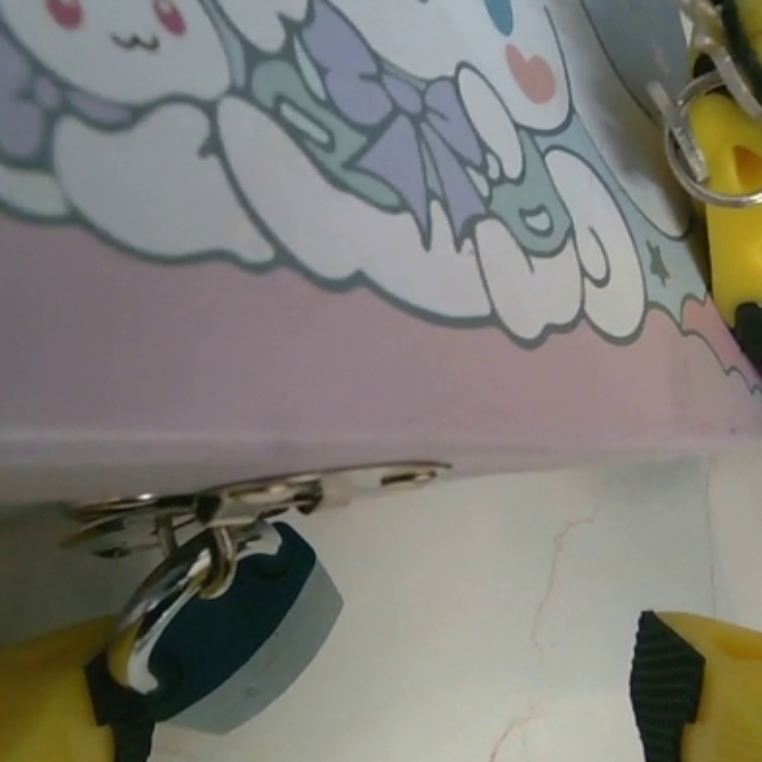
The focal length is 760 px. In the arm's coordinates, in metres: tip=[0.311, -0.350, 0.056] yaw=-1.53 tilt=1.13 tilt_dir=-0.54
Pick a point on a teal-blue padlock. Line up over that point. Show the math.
Teal-blue padlock: at (227, 627)
Where the gripper would land: (204, 661)
Error right in the picture ≈ -0.020 m (measured parallel to the ground, though from here the point appears right of the landing spot)
Error up in the picture ≈ 0.002 m
Picture right, in the arm's axes = (cos(yaw), sin(yaw)) = (cos(-1.53), sin(-1.53)) = (0.041, -0.999)
Picture up, in the arm's axes = (-sin(yaw), cos(yaw)) = (0.999, 0.041)
Move = error right * picture right + error up * picture up = -0.020 * (0.041, -0.999) + 0.002 * (0.999, 0.041) = (0.001, 0.020) m
Goal = tip + move = (0.311, -0.350) + (0.001, 0.020) = (0.312, -0.330) m
Distance to move = sqrt(0.001^2 + 0.020^2) = 0.02002 m
Lined up to begin with (within 0.02 m)? 0.02002 >= 0.02, so no
